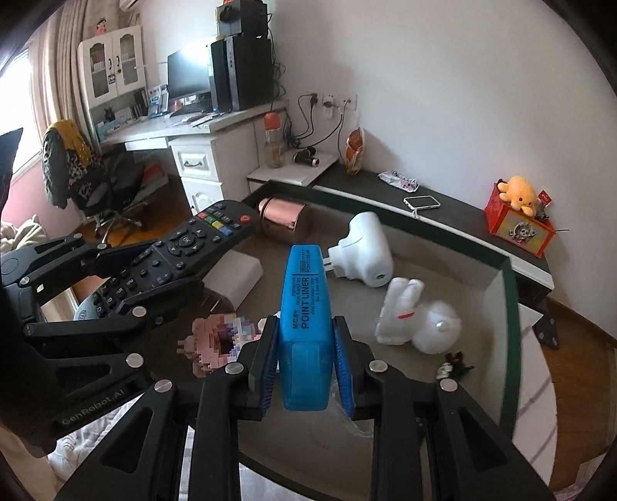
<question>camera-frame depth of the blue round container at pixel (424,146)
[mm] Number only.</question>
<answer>Not in this picture</answer>
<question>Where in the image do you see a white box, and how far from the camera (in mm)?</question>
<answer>(239,278), 201 mm</answer>
